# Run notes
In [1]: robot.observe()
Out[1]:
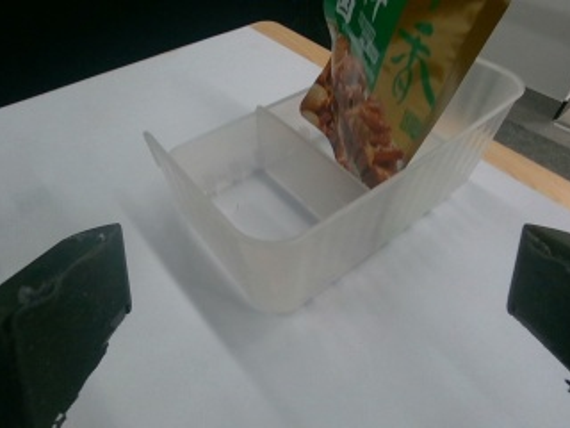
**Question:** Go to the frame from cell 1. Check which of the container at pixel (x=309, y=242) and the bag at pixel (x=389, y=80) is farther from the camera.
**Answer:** the bag

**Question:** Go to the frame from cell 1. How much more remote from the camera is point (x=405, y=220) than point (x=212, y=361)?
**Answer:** 1.6 in

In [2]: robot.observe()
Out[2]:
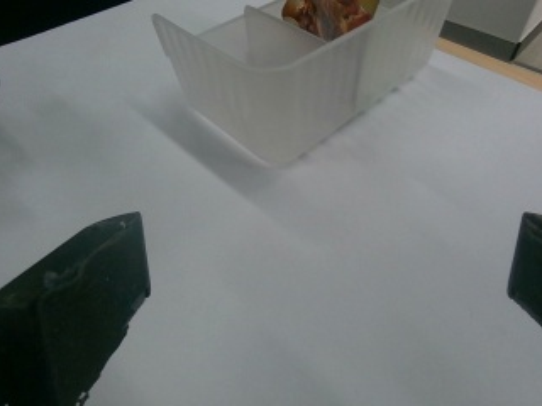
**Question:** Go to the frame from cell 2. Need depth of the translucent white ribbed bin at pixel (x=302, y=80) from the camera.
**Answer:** 8.8 in

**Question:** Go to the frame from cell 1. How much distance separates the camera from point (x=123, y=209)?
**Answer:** 12.2 in

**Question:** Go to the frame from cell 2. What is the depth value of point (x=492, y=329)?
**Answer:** 7.8 in

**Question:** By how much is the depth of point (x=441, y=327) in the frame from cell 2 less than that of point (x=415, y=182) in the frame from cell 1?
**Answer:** 1.2 in

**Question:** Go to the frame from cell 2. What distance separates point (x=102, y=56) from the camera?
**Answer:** 16.1 in

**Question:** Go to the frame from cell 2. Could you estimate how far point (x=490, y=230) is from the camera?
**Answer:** 9.3 in

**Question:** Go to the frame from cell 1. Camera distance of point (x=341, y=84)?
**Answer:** 11.0 in

